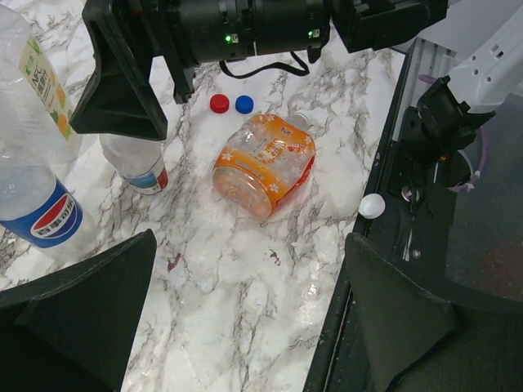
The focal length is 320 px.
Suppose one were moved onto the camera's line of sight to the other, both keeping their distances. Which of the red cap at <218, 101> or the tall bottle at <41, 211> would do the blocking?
The tall bottle
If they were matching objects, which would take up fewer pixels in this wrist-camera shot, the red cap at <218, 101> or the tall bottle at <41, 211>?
The red cap
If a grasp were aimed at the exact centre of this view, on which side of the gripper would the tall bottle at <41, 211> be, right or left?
Left
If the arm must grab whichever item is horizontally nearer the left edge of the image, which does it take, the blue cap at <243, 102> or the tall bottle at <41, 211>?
The tall bottle
